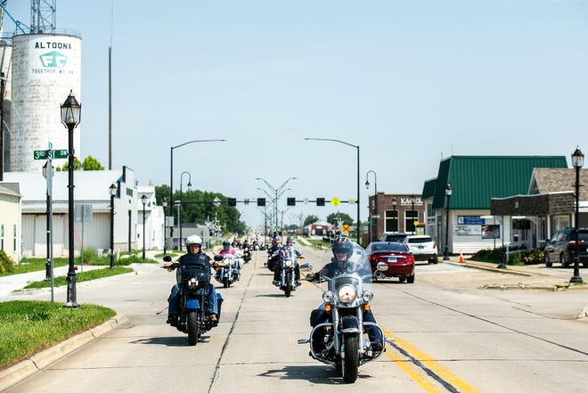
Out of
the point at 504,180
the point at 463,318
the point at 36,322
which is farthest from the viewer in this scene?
the point at 504,180

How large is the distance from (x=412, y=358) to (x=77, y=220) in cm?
2020

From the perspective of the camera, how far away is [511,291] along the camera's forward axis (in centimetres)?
2858

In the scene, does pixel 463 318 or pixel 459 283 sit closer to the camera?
pixel 463 318

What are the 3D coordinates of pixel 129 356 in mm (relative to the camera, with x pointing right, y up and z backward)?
(-2512, -2437, -13078)

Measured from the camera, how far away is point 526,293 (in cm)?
2745

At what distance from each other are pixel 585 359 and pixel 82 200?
6074 cm

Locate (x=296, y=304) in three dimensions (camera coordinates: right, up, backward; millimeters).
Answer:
(59, -2858, -22688)

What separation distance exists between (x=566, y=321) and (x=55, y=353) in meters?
11.2

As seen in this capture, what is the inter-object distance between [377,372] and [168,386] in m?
2.70

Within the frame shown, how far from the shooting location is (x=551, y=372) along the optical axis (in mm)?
10898

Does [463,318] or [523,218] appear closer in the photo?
[463,318]

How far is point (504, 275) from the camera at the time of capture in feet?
126

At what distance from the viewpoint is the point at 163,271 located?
47969 millimetres

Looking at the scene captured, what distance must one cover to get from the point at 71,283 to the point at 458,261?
40.1 meters

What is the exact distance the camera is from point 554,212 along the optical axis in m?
46.7

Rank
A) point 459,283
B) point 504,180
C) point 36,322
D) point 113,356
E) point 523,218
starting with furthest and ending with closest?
point 504,180
point 523,218
point 459,283
point 36,322
point 113,356

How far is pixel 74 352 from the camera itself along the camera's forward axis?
13.7m

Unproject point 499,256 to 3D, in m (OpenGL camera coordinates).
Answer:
(12.49, -3.63, -52.06)

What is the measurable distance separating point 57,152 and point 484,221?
53.0 meters

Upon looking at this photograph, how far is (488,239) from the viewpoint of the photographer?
68.7 metres

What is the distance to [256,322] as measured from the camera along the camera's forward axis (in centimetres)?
1794

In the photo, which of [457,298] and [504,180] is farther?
[504,180]
